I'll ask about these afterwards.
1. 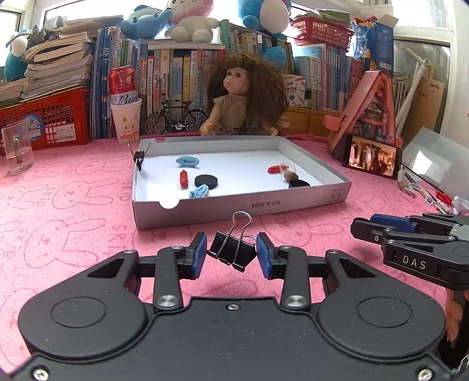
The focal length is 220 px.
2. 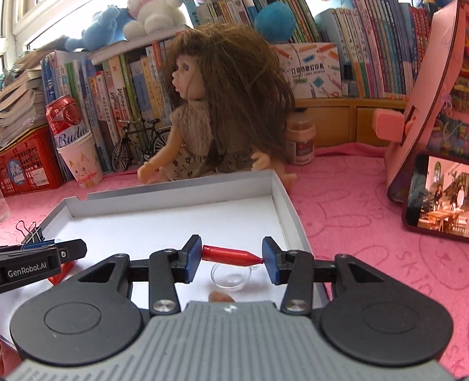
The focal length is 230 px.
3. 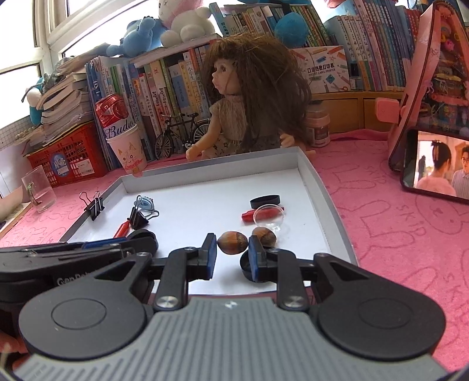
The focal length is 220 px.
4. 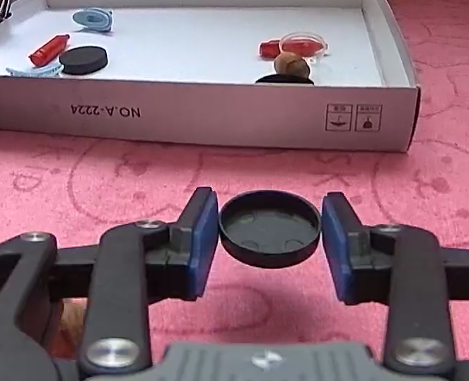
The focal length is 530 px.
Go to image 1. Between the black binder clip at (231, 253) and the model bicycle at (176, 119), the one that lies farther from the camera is the model bicycle.
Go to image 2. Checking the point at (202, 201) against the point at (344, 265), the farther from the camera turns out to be the point at (202, 201).
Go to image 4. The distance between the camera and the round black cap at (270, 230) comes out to 6.0 in.
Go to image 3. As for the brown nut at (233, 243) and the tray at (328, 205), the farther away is the tray.
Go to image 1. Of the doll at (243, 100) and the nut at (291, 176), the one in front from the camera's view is the nut.
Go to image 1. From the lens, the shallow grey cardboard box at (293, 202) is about 10.7 in away.
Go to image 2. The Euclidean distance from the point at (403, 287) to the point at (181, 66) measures 12.2 in.
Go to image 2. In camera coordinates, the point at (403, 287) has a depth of 2.1 in.
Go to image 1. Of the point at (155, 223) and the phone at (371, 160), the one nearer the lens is the point at (155, 223).
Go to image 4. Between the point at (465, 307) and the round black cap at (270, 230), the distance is 2.8 in.
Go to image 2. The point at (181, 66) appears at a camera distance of 10.2 in.
